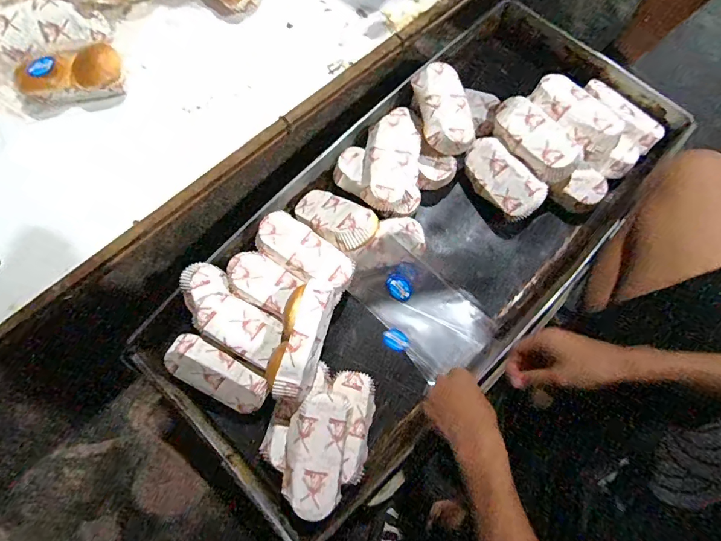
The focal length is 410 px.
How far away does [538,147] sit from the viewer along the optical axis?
58.6 centimetres

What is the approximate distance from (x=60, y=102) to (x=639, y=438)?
0.83 m

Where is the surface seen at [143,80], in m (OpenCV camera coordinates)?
(-0.310, -0.272, 0.585)

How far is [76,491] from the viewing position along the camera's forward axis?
71.6cm

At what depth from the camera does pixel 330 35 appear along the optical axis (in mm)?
614

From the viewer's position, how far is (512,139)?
611 millimetres

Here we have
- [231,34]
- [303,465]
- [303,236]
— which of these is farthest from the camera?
[231,34]

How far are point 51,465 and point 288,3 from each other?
87.5cm

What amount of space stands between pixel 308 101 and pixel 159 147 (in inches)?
8.61

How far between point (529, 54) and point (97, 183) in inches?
27.99

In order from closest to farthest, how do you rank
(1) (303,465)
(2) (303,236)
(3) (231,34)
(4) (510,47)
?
1. (1) (303,465)
2. (2) (303,236)
3. (3) (231,34)
4. (4) (510,47)

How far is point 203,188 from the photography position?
54.7 cm

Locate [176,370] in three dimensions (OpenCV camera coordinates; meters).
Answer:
(-0.239, 0.130, 0.532)

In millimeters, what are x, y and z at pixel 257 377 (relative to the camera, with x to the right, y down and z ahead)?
(-136, 141, 541)

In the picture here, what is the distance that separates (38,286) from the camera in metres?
0.51

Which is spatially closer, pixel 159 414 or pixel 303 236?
pixel 303 236

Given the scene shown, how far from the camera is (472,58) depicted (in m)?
0.74

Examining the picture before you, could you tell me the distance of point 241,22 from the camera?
62.3 centimetres

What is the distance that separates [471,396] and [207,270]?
373 mm

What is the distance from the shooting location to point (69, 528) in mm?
696

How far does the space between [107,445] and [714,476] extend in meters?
0.86

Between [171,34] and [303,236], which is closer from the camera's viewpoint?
[303,236]
